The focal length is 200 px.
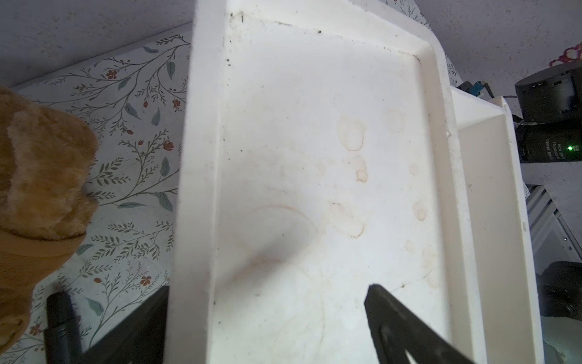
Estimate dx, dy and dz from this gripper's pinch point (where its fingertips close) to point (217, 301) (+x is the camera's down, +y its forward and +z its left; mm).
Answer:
(3, 0, 29)

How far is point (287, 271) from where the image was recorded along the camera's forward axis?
11.1 cm

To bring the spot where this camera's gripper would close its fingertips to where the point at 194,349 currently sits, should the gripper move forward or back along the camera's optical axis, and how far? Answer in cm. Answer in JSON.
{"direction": "back", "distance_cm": 2.2}

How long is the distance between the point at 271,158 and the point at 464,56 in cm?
76.1

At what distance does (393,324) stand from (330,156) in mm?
84

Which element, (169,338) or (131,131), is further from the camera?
(131,131)

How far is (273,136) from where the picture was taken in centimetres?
11.7

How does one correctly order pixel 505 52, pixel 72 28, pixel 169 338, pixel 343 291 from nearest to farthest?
pixel 169 338 → pixel 343 291 → pixel 72 28 → pixel 505 52

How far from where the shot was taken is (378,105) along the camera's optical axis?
0.147m

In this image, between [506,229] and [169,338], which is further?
[506,229]

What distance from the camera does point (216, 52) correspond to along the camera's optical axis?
93mm

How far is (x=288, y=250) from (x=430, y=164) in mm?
131

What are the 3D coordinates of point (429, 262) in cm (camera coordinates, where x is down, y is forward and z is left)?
(5.6, 14.7, -11.0)

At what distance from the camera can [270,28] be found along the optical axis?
12.4 cm

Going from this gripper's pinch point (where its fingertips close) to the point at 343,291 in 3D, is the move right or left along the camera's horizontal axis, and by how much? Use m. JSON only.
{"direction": "right", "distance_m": 0.039}

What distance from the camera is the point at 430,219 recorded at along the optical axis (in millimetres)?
152

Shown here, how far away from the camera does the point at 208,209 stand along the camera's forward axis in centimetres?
8.3

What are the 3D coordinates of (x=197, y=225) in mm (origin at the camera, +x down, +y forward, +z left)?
(17, 80, 32)

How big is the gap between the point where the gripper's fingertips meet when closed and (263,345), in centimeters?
2.9

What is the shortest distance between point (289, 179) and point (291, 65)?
0.067 meters

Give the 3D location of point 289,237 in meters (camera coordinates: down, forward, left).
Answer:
(0.030, 0.114, -0.006)

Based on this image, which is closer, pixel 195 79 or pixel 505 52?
pixel 195 79

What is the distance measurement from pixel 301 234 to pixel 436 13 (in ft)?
2.573

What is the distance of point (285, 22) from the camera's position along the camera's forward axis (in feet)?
0.419

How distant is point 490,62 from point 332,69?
0.688 metres

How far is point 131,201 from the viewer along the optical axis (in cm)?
31.5

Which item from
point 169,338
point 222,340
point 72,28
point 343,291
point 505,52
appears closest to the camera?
point 169,338
